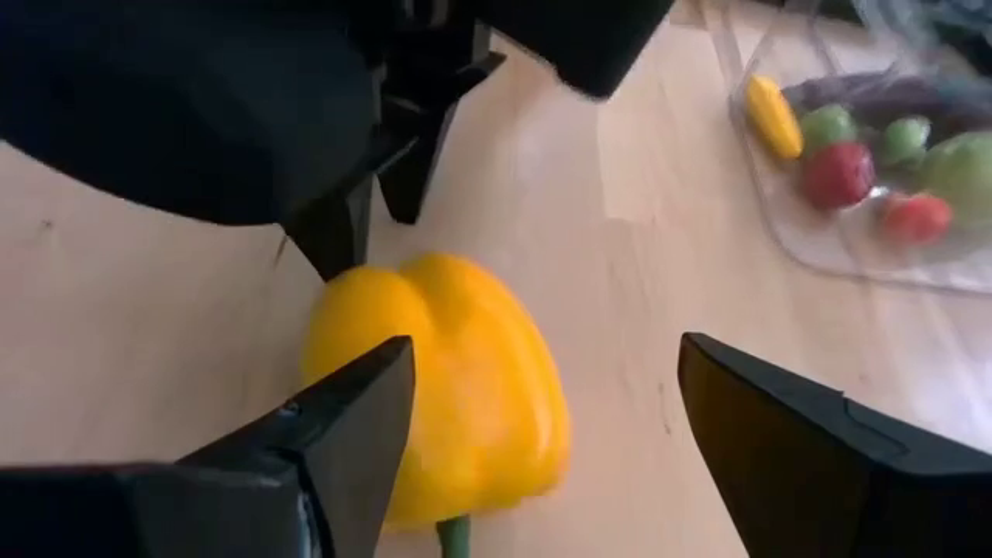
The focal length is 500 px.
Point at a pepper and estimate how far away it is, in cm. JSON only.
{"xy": [442, 389], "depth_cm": 12.7}
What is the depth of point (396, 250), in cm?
21.3
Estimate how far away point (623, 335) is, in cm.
21.3
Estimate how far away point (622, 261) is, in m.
0.233
